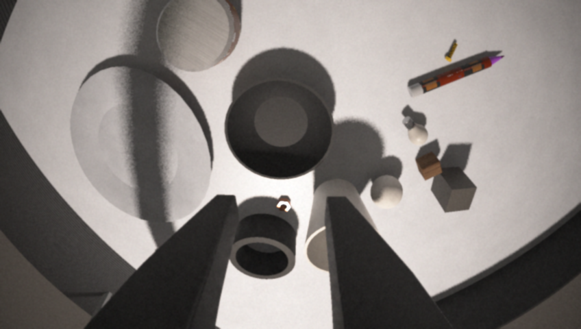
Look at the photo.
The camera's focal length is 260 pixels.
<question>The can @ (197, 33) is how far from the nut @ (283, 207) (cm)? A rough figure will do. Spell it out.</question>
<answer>twenty-four centimetres</answer>
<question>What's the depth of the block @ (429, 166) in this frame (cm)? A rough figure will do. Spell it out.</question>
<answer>twenty-nine centimetres</answer>
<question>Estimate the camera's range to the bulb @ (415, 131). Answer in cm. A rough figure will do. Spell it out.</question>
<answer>twenty-eight centimetres</answer>
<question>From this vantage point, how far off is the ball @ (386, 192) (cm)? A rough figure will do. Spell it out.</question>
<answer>thirty centimetres</answer>
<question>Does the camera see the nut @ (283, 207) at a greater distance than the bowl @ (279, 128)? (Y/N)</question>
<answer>Y</answer>
